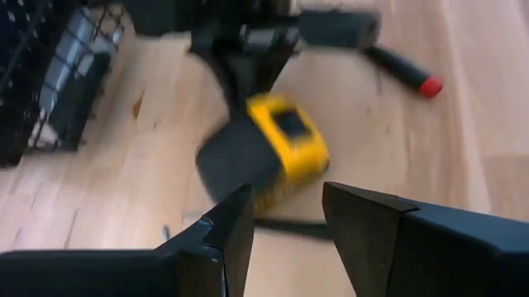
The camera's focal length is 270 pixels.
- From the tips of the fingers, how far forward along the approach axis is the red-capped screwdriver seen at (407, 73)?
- Approximately 11.3 centimeters.
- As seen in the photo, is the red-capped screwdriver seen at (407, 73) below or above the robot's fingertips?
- In the photo, the red-capped screwdriver seen at (407, 73) is above the robot's fingertips.
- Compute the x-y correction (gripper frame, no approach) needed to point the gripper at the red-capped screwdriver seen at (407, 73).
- Go 9.6 centimeters to the right and 4.2 centimeters up.
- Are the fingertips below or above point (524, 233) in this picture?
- The fingertips appear above point (524, 233) in the picture.
